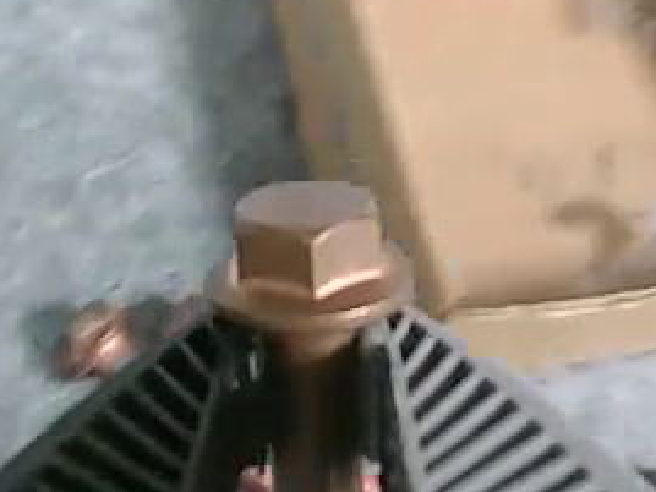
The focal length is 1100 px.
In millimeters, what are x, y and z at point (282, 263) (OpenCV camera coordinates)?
(-5, 2, 117)

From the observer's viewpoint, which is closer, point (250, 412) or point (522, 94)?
point (250, 412)

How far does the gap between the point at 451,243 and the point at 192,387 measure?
0.645ft

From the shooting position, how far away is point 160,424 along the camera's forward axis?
0.356ft

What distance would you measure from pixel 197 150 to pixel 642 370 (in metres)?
0.14

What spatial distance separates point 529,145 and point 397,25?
0.184 ft

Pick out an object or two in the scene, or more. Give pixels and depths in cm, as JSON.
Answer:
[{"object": "held bolt", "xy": [309, 285], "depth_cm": 11.6}]

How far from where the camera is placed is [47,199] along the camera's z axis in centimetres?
28.2

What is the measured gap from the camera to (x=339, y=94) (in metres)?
0.28

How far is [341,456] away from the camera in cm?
12.5

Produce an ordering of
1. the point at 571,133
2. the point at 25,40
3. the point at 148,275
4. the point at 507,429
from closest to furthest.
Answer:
the point at 507,429
the point at 148,275
the point at 25,40
the point at 571,133

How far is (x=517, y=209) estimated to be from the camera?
31.9 cm

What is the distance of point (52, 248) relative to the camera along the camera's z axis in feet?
0.90

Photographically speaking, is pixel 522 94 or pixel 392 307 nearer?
pixel 392 307

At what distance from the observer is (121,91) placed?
1.001 ft

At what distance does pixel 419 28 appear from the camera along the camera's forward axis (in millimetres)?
345

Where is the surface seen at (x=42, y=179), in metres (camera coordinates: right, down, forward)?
(-0.073, -0.017, 0.284)

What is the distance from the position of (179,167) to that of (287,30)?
5.8cm
